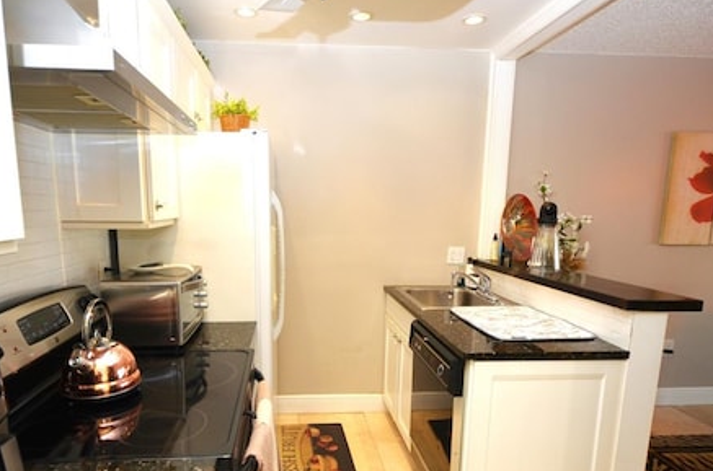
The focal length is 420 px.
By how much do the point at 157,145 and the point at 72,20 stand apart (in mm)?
851

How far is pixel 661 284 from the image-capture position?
3.36m

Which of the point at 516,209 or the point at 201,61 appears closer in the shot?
the point at 201,61

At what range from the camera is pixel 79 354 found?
3.69ft

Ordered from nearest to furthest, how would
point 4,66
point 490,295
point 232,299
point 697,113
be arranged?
point 4,66 < point 232,299 < point 490,295 < point 697,113

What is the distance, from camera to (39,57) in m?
0.75

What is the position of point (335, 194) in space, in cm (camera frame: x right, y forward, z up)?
(-17, 293, 26)

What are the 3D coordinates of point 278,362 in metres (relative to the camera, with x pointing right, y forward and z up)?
(-0.56, 2.87, -0.91)

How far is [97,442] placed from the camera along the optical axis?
3.09 feet

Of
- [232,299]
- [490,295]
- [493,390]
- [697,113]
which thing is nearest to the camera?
[493,390]

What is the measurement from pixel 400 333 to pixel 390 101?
1531mm

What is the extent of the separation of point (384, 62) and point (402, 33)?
26 cm

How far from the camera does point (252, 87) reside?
2791 millimetres

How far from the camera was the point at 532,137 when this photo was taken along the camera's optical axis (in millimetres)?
3136

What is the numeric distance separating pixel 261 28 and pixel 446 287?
2.04m

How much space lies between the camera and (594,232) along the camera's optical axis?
3.25 metres

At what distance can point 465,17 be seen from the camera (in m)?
2.52

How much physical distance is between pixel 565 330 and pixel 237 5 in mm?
2249

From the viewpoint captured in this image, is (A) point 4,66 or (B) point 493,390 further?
(B) point 493,390

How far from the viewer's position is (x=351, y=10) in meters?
2.37

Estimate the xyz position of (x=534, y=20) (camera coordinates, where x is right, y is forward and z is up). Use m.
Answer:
(0.93, 2.55, 1.15)

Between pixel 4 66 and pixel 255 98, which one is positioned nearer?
pixel 4 66

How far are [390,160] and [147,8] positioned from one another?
180cm
